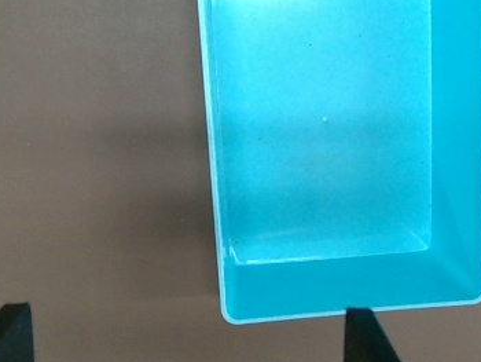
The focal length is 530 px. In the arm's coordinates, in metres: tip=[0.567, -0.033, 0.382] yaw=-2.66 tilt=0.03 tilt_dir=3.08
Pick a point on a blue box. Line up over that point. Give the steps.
Blue box: pixel (345, 52)
Where the gripper would land: (205, 137)
Error right in the image: about 0.142 m
Error up in the image: about 0.084 m
Image right, in the arm's axes = (cos(yaw), sin(yaw)) = (cos(-2.66), sin(-2.66)) = (-0.886, -0.463)
Image up, in the arm's axes = (-sin(yaw), cos(yaw)) = (0.463, -0.886)
Move = error right * image right + error up * image up = 0.142 * (-0.886, -0.463) + 0.084 * (0.463, -0.886) = (-0.087, -0.140) m
New position = tip + move = (0.567, -0.033) + (-0.087, -0.140) = (0.480, -0.173) m
Length of the move = sqrt((-0.087)^2 + (-0.140)^2) = 0.165 m
Lined up already (within 0.02 m)? 0.165 >= 0.02, so no
